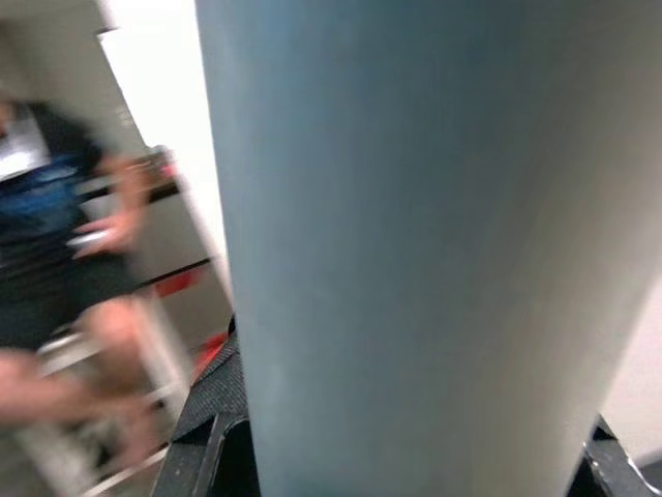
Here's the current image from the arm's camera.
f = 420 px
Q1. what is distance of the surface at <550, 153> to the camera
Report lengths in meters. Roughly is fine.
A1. About 0.04 m.

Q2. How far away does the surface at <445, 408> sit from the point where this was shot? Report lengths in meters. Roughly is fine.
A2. It's 0.05 m away.

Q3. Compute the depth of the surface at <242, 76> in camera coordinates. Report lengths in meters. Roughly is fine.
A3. It's about 0.04 m away.

